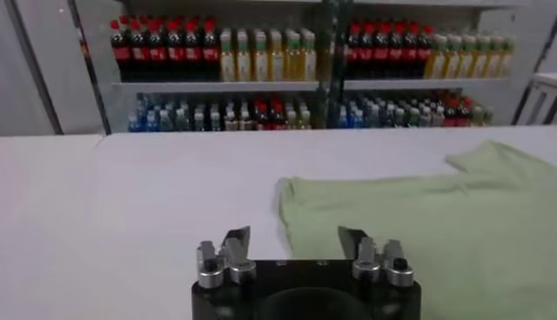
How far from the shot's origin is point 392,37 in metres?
1.304

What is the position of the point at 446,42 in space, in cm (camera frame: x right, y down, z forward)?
(77.7, -56.8, 132.1)

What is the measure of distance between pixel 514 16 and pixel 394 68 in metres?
0.669

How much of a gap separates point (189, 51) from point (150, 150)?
80.1cm

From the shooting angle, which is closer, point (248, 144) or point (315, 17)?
point (248, 144)

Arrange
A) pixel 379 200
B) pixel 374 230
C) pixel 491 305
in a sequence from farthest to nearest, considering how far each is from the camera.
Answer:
pixel 379 200 > pixel 374 230 > pixel 491 305

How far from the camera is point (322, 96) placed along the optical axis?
1303 millimetres

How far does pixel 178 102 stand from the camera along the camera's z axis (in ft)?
4.811

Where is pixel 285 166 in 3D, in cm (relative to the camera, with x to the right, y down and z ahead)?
(1.1, 0.3, 52.0)

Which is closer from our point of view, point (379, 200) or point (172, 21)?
point (379, 200)

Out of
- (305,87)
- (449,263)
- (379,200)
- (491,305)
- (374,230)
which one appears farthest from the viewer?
(305,87)

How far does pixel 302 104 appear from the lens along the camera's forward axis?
148.1cm

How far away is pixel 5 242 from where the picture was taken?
1.164ft

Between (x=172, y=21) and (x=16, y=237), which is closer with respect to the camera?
(x=16, y=237)

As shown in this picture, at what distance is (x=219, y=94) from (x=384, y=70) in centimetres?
85.0

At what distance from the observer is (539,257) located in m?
0.350

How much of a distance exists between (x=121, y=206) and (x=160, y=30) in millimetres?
1012

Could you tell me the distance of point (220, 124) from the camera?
4.578 ft

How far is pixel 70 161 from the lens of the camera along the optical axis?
1.675 feet

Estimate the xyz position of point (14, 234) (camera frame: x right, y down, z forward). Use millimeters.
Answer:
(-338, 89, 364)

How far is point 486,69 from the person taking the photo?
1397mm

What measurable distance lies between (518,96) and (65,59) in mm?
2491

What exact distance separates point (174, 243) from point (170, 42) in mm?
1066
